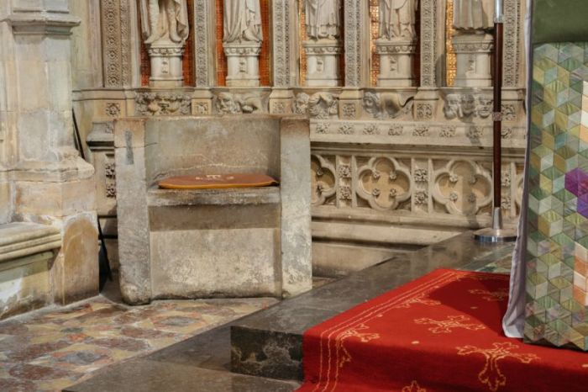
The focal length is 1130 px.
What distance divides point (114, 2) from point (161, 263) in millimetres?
2453

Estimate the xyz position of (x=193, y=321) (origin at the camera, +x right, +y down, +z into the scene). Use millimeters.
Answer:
(-600, 750, 6762)

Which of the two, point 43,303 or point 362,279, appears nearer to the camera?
point 362,279

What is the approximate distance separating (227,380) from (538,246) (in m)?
1.33

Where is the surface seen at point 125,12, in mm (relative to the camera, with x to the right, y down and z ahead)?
(-1291, -1407, 8672)

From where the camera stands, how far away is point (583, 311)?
3834mm

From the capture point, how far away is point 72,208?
7.37m

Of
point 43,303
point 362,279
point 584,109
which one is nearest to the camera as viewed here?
point 584,109

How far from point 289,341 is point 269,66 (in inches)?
175

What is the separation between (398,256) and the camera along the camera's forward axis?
612 centimetres

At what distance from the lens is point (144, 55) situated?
28.9 feet

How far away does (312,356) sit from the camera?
427 centimetres

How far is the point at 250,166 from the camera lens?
7633 mm

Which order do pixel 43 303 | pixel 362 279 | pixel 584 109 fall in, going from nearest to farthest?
1. pixel 584 109
2. pixel 362 279
3. pixel 43 303

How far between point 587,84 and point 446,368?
3.55ft

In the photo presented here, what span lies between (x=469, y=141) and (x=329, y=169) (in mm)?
1155

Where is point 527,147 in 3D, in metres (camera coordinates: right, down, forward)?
(0.81, -0.17, 3.92)

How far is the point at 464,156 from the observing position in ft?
24.7

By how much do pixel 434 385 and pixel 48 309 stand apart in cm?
383

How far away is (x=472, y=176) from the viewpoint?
298 inches

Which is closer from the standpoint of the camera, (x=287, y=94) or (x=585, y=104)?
(x=585, y=104)

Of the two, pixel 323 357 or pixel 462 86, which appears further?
pixel 462 86

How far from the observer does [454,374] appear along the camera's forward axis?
3936 millimetres
